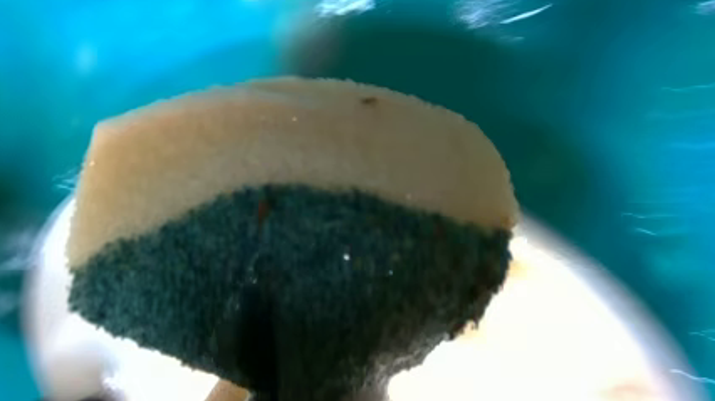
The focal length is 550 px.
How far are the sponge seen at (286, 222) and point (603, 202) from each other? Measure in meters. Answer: 0.078 m
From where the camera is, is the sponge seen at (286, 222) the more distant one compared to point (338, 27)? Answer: no
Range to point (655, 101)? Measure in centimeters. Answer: 10.9 cm
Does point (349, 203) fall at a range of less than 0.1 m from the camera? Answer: yes
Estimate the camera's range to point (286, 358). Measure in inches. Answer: 2.9 in
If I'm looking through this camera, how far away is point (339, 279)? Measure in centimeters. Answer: 7.2 cm
